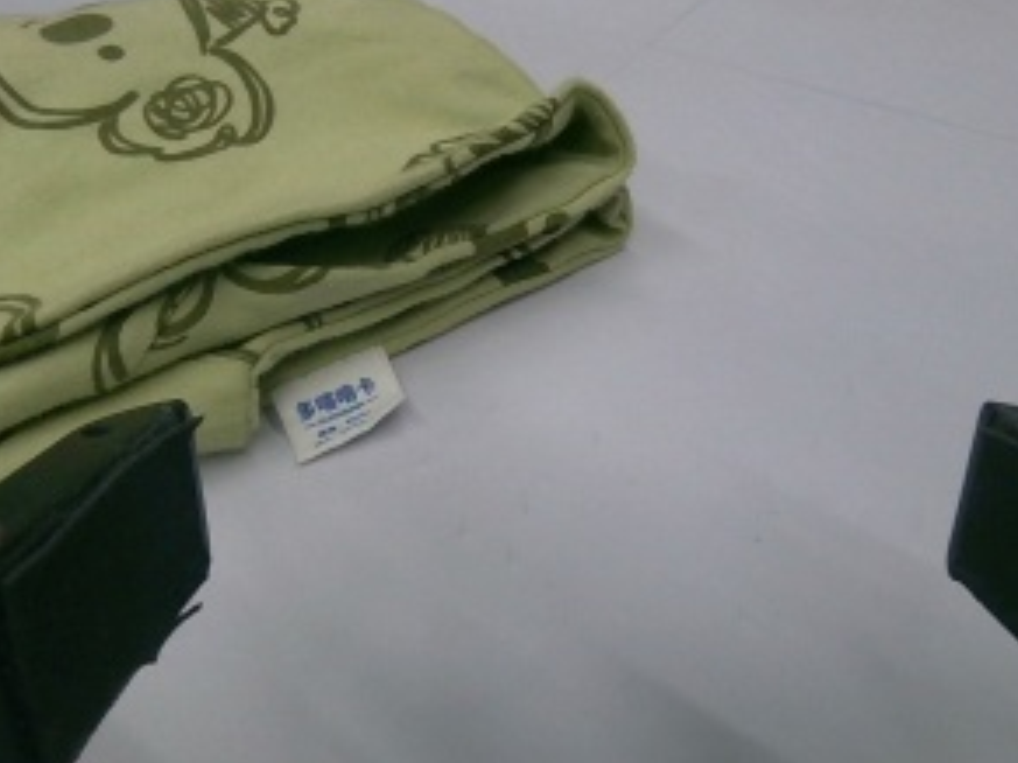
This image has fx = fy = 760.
Measured from the camera's view, what's the offset of the printed white fabric label at (341, 404) from the folded green garment at (124, 208) in left/right, up/down and forward/back? Roughly is fine.
4 centimetres right; 4 centimetres down; 0 centimetres forward

From this view, does the printed white fabric label appear narrower than 1 centimetre?
Nope

